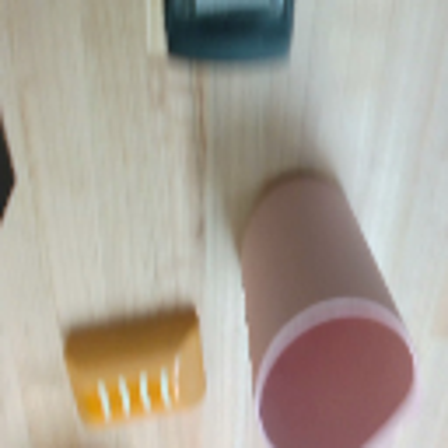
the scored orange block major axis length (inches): 4
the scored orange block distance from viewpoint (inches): 12
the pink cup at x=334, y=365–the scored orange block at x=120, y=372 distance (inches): 6
